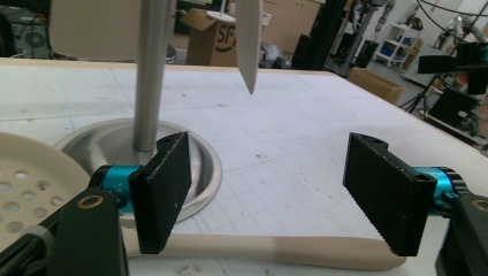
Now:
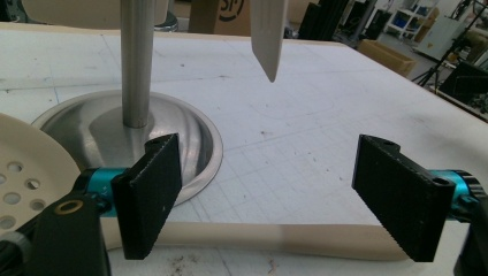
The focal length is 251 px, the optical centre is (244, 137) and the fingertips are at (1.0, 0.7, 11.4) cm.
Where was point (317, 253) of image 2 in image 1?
[308, 263]
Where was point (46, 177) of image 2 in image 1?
[67, 193]
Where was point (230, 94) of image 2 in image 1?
[228, 121]
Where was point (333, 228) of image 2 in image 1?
[322, 240]
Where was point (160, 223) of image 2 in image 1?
[173, 219]
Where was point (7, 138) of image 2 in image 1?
[37, 161]
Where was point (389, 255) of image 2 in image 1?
[376, 265]
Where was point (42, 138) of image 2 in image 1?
[61, 157]
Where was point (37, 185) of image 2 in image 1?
[59, 202]
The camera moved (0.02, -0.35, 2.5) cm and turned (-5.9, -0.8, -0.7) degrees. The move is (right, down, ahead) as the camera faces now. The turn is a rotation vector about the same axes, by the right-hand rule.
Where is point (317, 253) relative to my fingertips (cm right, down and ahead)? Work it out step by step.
Match in image 1: (308, 263)
Lens distortion: small
Corrected for the turn = (308, 263) rotated by (5.9, 0.8, 0.7) degrees = (307, 233)
Parallax in y = 233 - 253 = -20 px
Pixels from centre = 233 - 137 = 96 px
Depth = (focal length · move down - pixels from centre · move ahead) / parallax = (251 · (-0.35) - 96 · 2.5) / (-20) = (-87.85 - 240) / (-20) = -327.85 / (-20) = 16.4 cm
Right of the camera = (x - centre x) · depth / focal length = (317 - 244) · 16.4 / 251 = 4.8 cm
Down from the camera = (y - centre y) · depth / focal length = (253 - 137) · 16.4 / 251 = 7.6 cm
Offset = (right, down, depth) - fingertips = (4.8, 7.6, 16.4) - (1.0, 0.7, 11.4) = (3.8, 6.9, 5.0) cm
If I closed now, would that point be between the fingertips? no
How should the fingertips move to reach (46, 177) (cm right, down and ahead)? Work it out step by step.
Match in image 1: (67, 193)
Lens distortion: small
Corrected for the turn = (67, 193) rotated by (5.9, 0.8, 0.7) degrees = (75, 164)
Parallax in x = 75 - 46 = 29 px
Pixels from centre = 75 - 244 = -169 px
Depth = (focal length · move right - pixels from centre · move ahead) / parallax = (251 · 0.02 - (-169) · 2.5) / 29 = (5.02 - (-422.5)) / 29 = 427.52 / 29 = 14.7 cm
Right of the camera = (x - centre x) · depth / focal length = (46 - 244) · 14.7 / 251 = -11.6 cm
Down from the camera = (y - centre y) · depth / focal length = (177 - 137) · 14.7 / 251 = 2.3 cm
Offset = (right, down, depth) - fingertips = (-11.6, 2.3, 14.7) - (1.0, 0.7, 11.4) = (-12.6, 1.6, 3.3) cm
If I closed now, would that point be between the fingertips? no
